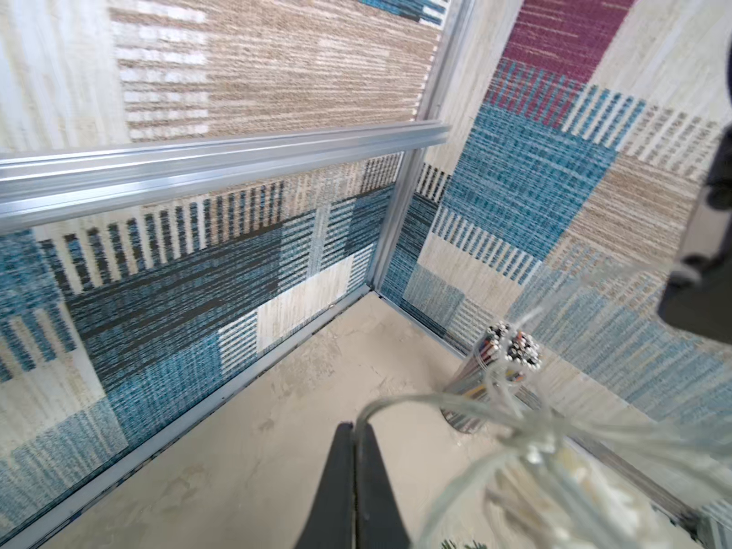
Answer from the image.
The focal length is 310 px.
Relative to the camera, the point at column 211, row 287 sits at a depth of forty centimetres.
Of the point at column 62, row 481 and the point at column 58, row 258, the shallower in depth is the point at column 58, row 258.
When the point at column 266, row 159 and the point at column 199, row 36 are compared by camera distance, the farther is the point at column 266, row 159.
